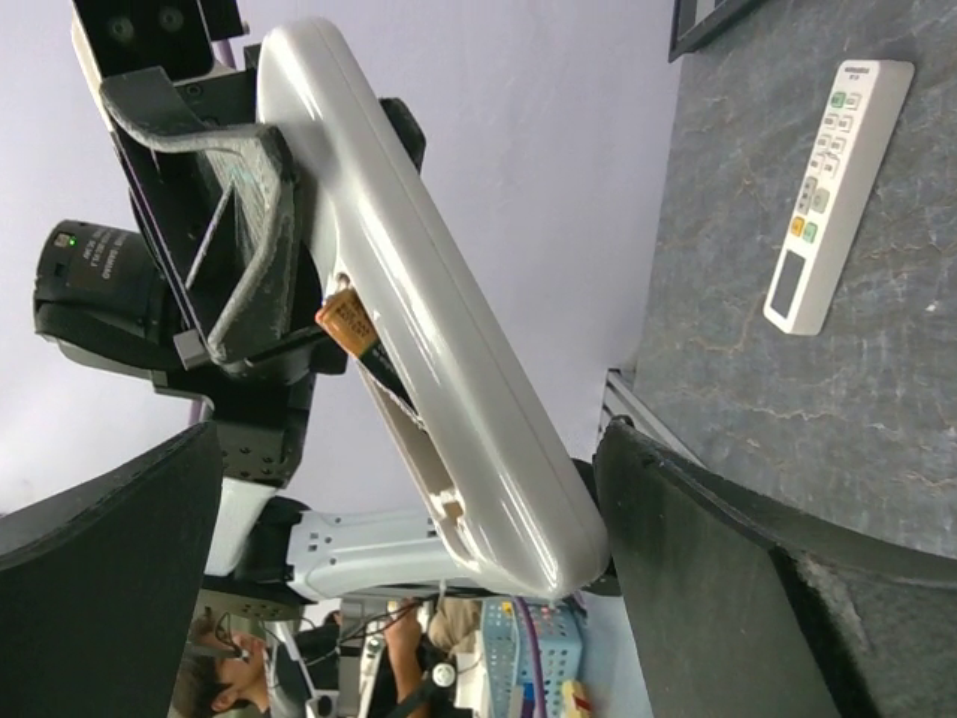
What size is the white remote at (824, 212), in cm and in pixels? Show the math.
Physical size ≈ 14.6 cm
Endpoints: (783, 330), (879, 61)
Size in the image = sqrt((879 - 783)^2 + (330 - 61)^2) = 286 px
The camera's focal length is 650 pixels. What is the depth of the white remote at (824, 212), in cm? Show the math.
Depth = focal length * physical size / size in the image = 650 * 14.6 / 286 = 33.2 cm
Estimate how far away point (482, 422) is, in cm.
11.9
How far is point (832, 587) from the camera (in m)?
0.065
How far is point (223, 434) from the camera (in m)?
0.328
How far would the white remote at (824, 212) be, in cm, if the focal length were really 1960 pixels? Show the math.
Depth = focal length * physical size / size in the image = 1960 * 14.6 / 286 = 100.1 cm
